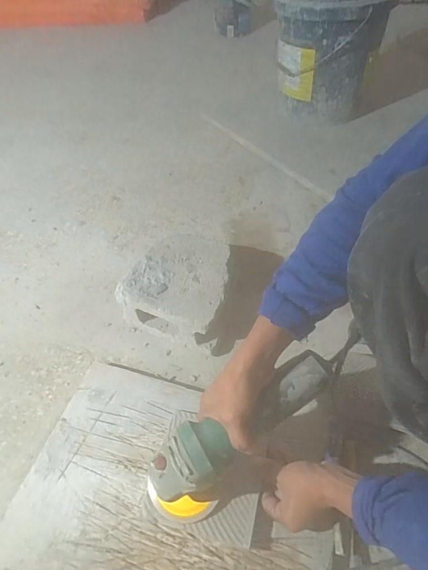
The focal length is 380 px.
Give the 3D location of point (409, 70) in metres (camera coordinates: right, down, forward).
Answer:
(0.622, -0.685, 1.224)

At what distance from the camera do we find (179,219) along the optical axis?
37.26 inches

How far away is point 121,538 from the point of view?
1.636 ft

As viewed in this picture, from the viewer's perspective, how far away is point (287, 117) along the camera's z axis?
3.924 ft

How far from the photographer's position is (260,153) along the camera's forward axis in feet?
3.613

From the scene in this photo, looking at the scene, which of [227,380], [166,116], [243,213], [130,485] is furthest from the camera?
[166,116]

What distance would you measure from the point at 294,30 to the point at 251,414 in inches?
38.92

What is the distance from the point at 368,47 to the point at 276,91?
0.265 meters

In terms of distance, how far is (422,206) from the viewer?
0.832 feet

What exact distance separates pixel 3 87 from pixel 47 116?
0.358m

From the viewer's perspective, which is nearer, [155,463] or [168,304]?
[155,463]

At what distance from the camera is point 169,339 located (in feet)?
2.308

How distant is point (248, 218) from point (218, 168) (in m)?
0.237

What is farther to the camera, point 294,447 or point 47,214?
point 47,214

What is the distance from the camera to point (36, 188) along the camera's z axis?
108.3 centimetres

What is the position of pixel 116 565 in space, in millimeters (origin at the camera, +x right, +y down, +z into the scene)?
(-121, 350, 480)

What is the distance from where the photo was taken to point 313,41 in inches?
39.05

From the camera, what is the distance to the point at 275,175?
104.6cm

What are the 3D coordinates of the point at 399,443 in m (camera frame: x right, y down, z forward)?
(0.275, 0.235, 0.570)

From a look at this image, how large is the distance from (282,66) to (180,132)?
356 millimetres

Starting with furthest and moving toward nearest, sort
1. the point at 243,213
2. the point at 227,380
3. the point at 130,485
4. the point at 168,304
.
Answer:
the point at 243,213
the point at 168,304
the point at 130,485
the point at 227,380

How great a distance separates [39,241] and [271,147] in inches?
27.35
